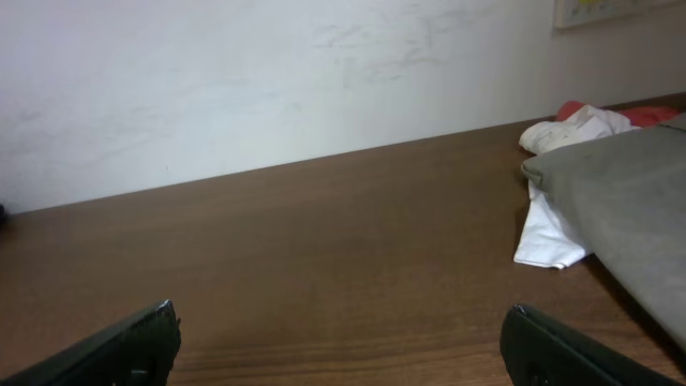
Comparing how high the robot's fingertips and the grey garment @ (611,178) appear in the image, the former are lower.
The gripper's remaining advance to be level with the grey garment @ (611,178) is 25.9 cm.
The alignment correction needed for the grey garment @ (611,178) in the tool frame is 27.8 cm to the right and 6.4 cm down.
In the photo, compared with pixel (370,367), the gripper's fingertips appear higher.
